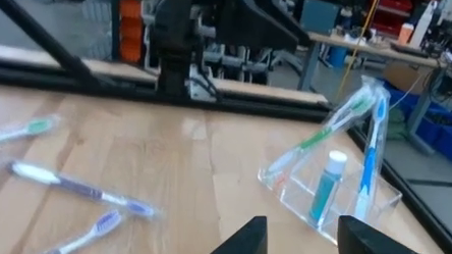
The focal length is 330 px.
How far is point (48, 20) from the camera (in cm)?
319.5
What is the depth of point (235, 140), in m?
0.562
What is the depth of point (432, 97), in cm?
293.1
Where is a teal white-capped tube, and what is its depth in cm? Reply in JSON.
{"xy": [337, 158], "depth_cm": 38.7}
